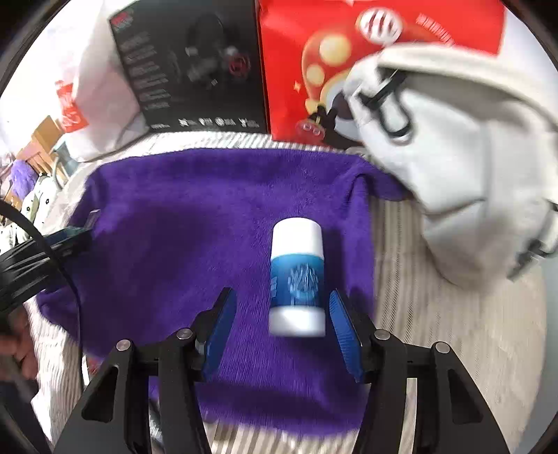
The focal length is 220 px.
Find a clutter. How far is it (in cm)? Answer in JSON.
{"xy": [200, 65], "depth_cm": 17.2}
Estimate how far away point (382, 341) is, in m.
0.070
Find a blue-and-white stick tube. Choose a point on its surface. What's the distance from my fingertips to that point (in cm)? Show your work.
Where the fingertips would meet: pixel (285, 297), depth: about 12.9 cm
Blue-and-white stick tube: pixel (297, 313), depth: about 11.7 cm
Forward = object depth - fingertip depth = 11.7 - 12.9 = -1.2 cm
Right of the fingertips: about 0.7 cm
Down from the fingertips: about 0.6 cm
Distance = sqrt(forward^2 + right^2 + down^2) = sqrt((-1.2)^2 + 0.7^2 + 0.6^2) = 1.5 cm
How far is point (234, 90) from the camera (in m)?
0.201
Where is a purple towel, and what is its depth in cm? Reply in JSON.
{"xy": [185, 224], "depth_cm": 18.9}
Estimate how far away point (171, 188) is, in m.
0.209
